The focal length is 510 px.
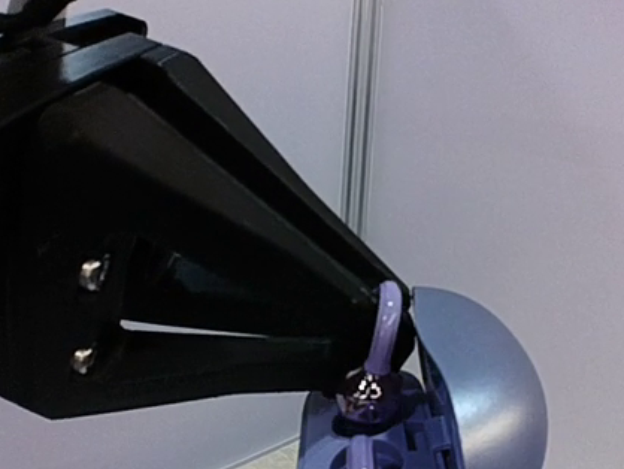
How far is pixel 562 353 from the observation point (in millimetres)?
556

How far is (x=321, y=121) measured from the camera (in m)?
0.743

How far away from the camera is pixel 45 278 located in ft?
0.244

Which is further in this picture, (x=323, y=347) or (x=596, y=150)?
(x=596, y=150)

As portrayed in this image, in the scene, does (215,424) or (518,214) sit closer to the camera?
(518,214)

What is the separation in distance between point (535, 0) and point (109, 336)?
2.011 feet

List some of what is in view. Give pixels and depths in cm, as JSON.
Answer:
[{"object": "charging case", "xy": [479, 404], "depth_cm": 6.8}, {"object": "earbud", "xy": [379, 341], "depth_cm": 9.3}]

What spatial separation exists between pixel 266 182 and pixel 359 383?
4.3 cm

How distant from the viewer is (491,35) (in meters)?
0.585

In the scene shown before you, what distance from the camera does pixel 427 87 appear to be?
2.215 feet

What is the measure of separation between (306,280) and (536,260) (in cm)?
56.0

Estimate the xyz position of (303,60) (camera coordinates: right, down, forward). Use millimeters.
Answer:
(-15, -246, 697)

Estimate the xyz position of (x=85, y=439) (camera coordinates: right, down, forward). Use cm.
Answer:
(-30.7, 26.2, 59.4)

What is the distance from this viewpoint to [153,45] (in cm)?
10.0

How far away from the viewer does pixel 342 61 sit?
2.423ft

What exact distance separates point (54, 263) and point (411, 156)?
67.6cm

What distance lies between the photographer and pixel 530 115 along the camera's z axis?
22.05 inches

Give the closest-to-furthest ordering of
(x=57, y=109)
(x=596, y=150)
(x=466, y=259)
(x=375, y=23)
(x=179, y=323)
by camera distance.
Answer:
(x=57, y=109) → (x=179, y=323) → (x=596, y=150) → (x=466, y=259) → (x=375, y=23)
